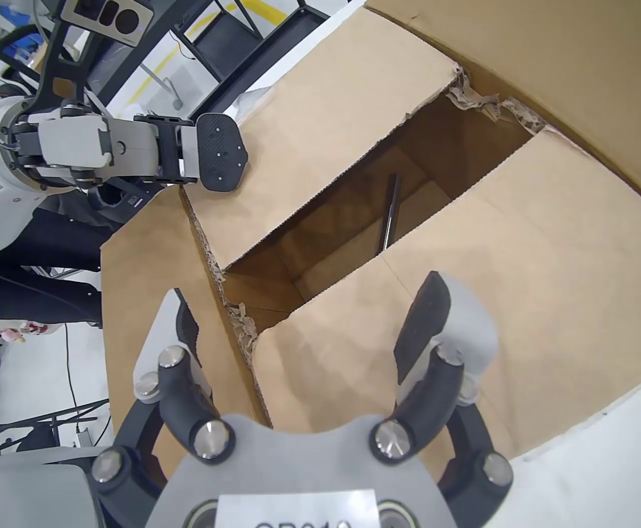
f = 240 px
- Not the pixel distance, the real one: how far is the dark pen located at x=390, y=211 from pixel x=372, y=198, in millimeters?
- 33 millimetres
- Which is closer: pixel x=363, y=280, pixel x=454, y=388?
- pixel x=454, y=388
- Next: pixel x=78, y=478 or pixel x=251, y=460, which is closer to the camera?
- pixel x=251, y=460
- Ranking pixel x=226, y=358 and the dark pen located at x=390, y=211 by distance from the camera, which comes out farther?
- the dark pen located at x=390, y=211
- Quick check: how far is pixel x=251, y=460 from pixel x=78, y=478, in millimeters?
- 567 millimetres
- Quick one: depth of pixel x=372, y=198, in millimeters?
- 315 millimetres
